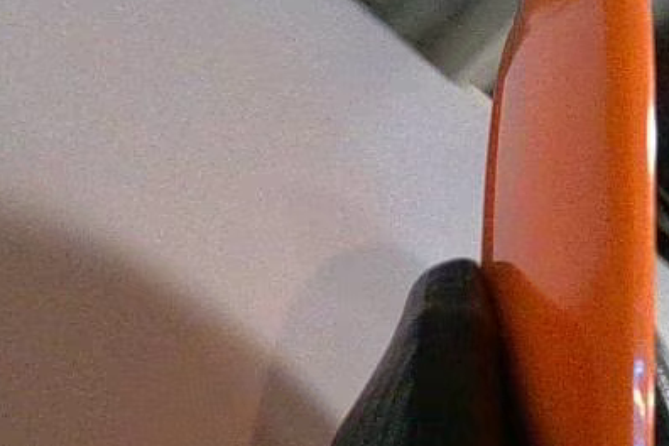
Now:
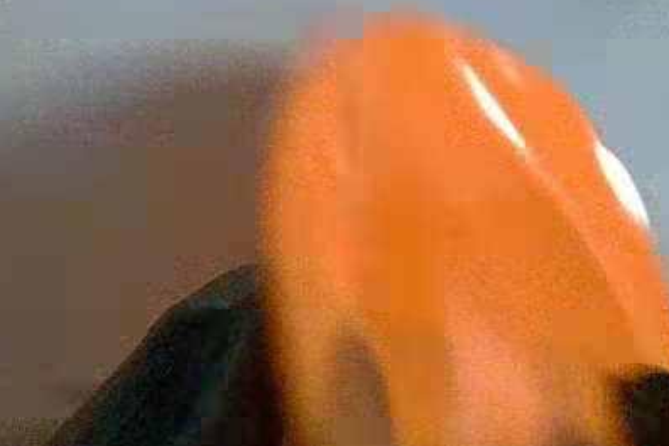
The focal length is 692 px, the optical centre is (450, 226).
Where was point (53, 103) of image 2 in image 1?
out of view
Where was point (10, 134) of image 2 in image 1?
out of view
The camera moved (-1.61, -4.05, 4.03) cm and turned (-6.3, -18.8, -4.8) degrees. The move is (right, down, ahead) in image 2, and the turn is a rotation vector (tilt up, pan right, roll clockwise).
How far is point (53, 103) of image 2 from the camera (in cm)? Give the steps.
Match in image 1: out of view, so can't triangulate
Depth ~ 14.0 cm
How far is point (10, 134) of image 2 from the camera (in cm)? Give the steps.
Match in image 1: out of view, so can't triangulate
Depth ~ 13.0 cm
